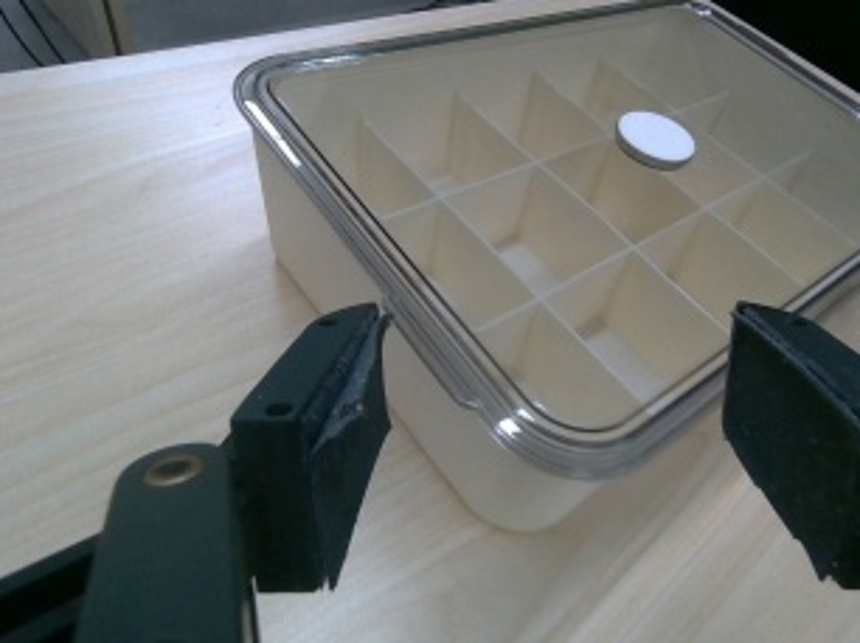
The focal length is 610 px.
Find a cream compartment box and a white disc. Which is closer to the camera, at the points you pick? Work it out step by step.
Cream compartment box: at (366, 237), depth ≈ 18.7 cm
White disc: at (659, 138), depth ≈ 26.2 cm
Depths: 18.7 < 26.2
Closer to the camera: cream compartment box
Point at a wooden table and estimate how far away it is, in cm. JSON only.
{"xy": [74, 237], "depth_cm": 26.3}
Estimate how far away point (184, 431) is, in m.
0.221
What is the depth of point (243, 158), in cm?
31.6
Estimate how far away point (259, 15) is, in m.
1.739
